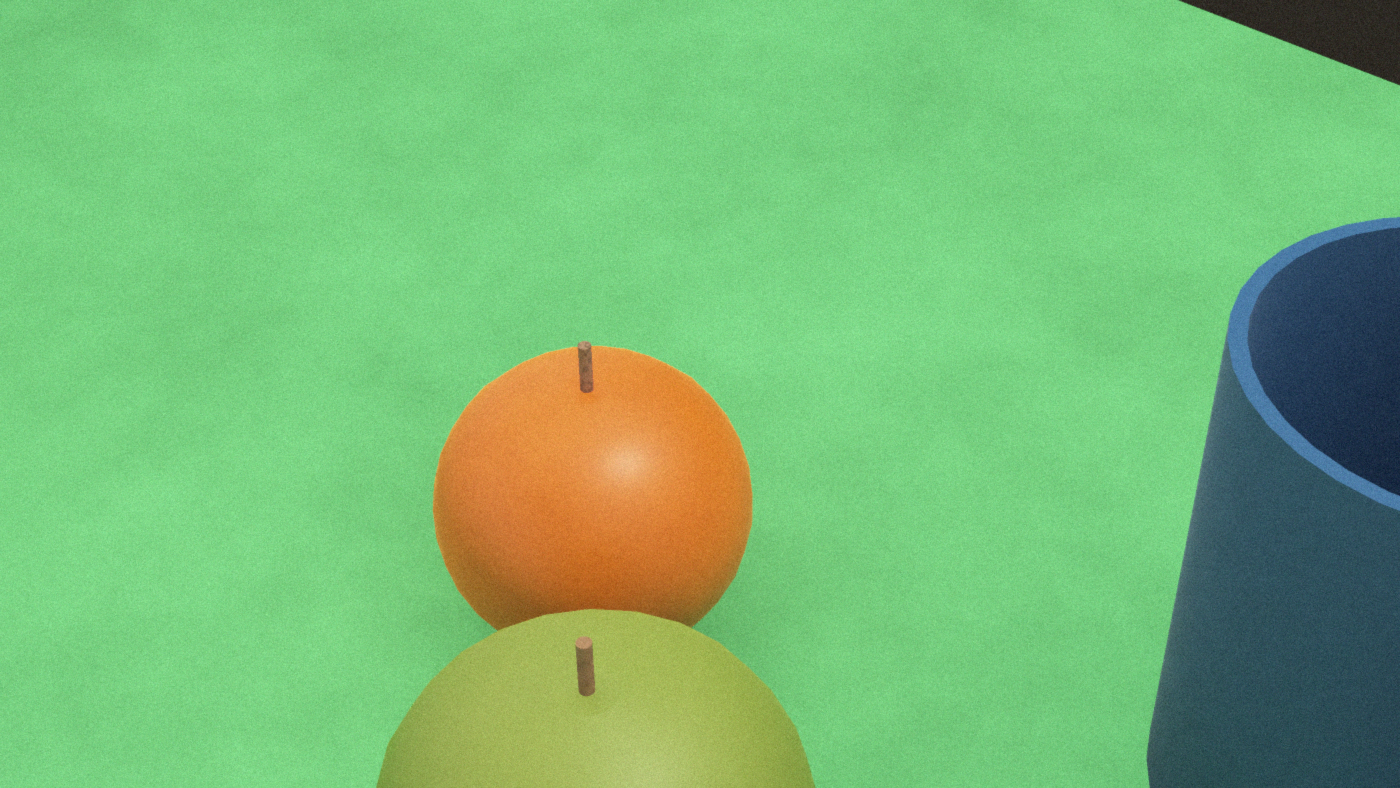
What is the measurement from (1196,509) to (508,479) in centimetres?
12.0

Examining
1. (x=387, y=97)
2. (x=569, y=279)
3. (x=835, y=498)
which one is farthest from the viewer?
(x=387, y=97)

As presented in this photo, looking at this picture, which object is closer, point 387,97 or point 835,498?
point 835,498

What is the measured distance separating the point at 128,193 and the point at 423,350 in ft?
0.350

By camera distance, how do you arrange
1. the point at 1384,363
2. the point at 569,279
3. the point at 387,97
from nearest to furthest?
the point at 1384,363, the point at 569,279, the point at 387,97

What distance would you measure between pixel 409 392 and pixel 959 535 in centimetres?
12.9

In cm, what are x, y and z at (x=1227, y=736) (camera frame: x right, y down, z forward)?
(8.7, 5.6, 33.7)

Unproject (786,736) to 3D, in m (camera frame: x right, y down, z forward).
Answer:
(0.013, 0.053, 0.317)

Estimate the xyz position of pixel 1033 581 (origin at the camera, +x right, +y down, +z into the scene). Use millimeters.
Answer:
(68, 38, 416)

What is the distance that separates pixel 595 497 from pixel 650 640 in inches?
2.06

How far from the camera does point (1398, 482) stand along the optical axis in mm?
376

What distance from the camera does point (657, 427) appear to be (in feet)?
1.219

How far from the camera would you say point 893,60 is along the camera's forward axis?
577 mm

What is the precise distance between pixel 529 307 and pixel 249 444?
0.077m

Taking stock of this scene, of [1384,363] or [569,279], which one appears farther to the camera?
[569,279]

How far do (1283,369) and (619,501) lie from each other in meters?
0.117

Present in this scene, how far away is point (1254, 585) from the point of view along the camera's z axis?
1.039ft

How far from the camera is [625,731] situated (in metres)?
0.300

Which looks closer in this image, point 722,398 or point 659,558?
point 659,558

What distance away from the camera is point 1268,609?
12.41 inches

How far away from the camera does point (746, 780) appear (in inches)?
11.94

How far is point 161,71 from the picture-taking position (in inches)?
22.69

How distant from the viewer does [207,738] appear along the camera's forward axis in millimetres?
385
